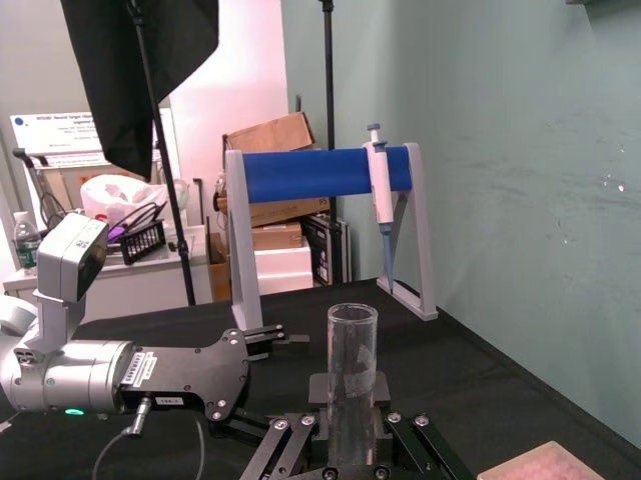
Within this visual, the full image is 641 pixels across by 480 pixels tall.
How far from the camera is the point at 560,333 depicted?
2.562ft

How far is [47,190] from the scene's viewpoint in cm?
151.2

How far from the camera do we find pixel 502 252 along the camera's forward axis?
90.3cm

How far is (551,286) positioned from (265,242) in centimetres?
123.2

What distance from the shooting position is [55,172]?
4.977 feet

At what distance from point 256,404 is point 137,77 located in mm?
940

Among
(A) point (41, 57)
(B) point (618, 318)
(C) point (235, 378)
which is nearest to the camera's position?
(C) point (235, 378)

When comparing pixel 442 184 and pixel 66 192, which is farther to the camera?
pixel 66 192

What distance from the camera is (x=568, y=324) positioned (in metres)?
0.759

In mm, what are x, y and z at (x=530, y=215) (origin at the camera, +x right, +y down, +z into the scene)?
(424, -64, 809)

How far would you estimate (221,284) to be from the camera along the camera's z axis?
2.198 meters

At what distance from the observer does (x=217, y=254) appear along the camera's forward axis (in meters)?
2.355

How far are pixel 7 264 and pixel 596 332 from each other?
7.835 feet

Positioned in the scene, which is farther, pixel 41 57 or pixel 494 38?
pixel 41 57

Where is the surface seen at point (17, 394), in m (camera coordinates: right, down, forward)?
(-0.231, 0.112, 0.294)

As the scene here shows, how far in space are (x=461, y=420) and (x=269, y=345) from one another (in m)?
0.226

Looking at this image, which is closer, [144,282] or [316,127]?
[144,282]

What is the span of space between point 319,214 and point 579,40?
128.6cm

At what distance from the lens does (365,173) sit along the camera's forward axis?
1.947 ft

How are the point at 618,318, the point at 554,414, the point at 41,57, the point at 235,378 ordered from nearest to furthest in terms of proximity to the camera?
the point at 235,378 < the point at 554,414 < the point at 618,318 < the point at 41,57

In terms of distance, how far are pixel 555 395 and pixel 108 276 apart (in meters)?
1.119

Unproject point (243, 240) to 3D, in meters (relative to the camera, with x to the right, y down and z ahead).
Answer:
(-0.108, -0.008, 0.528)

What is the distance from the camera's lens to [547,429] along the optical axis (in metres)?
0.402
